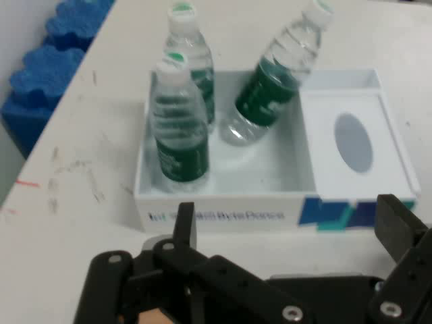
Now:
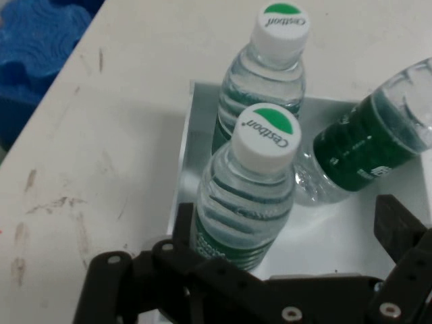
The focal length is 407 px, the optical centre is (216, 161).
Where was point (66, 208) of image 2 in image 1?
[80, 167]
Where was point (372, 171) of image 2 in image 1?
[269, 106]
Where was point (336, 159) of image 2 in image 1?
[246, 104]
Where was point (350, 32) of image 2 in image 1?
[270, 36]
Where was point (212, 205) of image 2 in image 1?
[157, 118]
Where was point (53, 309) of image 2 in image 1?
[77, 223]
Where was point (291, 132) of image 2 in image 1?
[183, 61]
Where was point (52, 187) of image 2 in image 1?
[69, 156]
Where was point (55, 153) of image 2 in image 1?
[69, 136]
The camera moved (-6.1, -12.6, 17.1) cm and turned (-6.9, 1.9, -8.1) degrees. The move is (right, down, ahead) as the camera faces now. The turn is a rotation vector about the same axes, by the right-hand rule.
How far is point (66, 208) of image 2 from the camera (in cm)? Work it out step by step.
In image 1: (80, 167)
Lens distortion: small
Corrected for the turn = (80, 167) rotated by (6.9, -1.9, 8.1) degrees = (68, 97)
Shift in y = 97 - 208 = -111 px
Pixels from centre = 97 - 161 = -64 px
Depth = (focal length * move down - pixels from centre * move ahead) / shift = (407 * (-12.6) - (-64) * 17.1) / (-111) = (-5128.2 - (-1094.4)) / (-111) = -4033.8 / (-111) = 36.3 cm
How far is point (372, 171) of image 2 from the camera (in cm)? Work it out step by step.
In image 1: (269, 106)
Lens distortion: small
Corrected for the turn = (269, 106) rotated by (6.9, -1.9, 8.1) degrees = (267, 63)
Shift in y = 63 - 171 = -108 px
Pixels from centre = 63 - 161 = -98 px
Depth = (focal length * move down - pixels from centre * move ahead) / shift = (407 * (-12.6) - (-98) * 17.1) / (-108) = (-5128.2 - (-1675.8)) / (-108) = -3452.4 / (-108) = 32.0 cm
